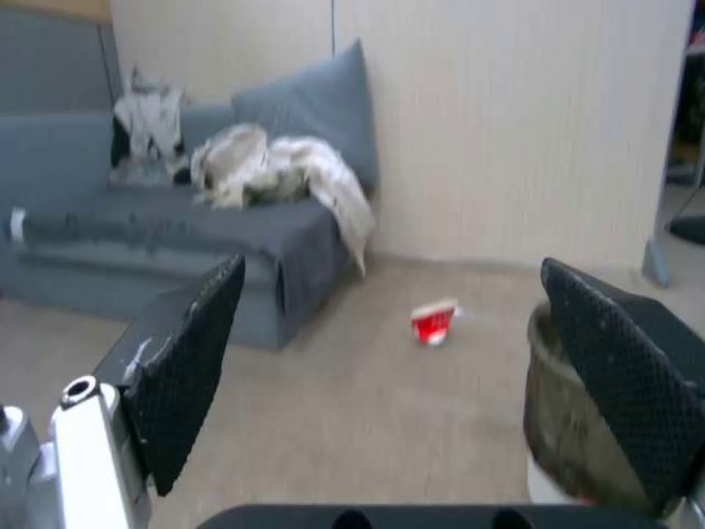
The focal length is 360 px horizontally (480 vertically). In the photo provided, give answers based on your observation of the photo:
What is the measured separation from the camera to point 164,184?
5.429ft

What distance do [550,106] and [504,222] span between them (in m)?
0.365

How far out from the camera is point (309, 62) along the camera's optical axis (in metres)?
1.543

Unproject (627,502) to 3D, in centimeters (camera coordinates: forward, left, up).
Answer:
(47.4, -36.2, -23.1)

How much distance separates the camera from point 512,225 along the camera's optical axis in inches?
58.47

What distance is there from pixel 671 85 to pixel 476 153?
641 mm

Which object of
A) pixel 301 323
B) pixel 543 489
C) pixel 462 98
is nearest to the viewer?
pixel 543 489

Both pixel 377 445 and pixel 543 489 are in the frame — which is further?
pixel 377 445

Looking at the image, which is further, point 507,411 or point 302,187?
point 302,187

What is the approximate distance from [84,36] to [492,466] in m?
2.083

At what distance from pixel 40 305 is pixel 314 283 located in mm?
1118

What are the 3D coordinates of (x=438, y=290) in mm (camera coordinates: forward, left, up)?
(1354, -318, -62)

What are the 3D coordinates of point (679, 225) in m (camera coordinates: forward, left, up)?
(1.724, -1.565, 0.154)

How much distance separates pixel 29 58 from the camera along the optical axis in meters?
1.464

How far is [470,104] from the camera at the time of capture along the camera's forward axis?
1418 mm

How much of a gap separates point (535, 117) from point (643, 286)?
0.597 meters

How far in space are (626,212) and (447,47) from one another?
826 millimetres

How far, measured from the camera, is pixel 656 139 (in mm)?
1279

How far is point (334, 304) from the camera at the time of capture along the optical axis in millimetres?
1293

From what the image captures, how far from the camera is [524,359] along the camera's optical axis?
0.986 metres

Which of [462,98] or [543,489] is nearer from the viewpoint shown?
[543,489]

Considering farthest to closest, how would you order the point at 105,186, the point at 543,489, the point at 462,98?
the point at 105,186, the point at 462,98, the point at 543,489

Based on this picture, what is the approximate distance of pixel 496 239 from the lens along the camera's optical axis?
151.6 cm
